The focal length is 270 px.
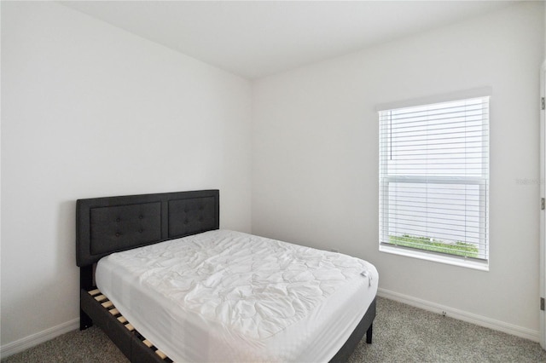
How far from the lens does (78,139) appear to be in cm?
215

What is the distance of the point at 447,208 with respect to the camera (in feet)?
7.80

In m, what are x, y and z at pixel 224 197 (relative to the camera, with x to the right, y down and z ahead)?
(-0.62, 0.20, 3.38)

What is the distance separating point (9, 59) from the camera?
1.82 m

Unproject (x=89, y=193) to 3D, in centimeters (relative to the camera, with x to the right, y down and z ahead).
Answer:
(-153, 10, 221)

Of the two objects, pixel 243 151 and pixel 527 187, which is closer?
pixel 527 187

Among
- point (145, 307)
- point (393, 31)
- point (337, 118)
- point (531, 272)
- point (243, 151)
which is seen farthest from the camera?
point (243, 151)

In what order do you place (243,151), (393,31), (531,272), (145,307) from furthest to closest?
1. (243,151)
2. (393,31)
3. (531,272)
4. (145,307)

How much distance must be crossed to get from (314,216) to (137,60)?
2.45 m

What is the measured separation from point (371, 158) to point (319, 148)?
61cm

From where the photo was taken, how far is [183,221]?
9.19 ft

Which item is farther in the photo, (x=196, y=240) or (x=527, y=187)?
(x=196, y=240)

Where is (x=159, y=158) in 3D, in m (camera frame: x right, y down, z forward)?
(-1.15, -0.24, 2.69)

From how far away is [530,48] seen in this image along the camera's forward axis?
200 cm

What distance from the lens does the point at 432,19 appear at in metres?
2.22

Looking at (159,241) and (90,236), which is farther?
(159,241)

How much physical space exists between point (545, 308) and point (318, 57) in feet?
9.55

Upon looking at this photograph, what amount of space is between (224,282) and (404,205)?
6.25 ft

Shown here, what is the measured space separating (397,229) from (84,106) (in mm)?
3048

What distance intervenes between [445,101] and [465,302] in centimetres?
173

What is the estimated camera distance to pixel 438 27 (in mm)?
2328

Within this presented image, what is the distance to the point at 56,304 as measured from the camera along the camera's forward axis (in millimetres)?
2064

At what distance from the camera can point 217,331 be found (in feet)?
3.88
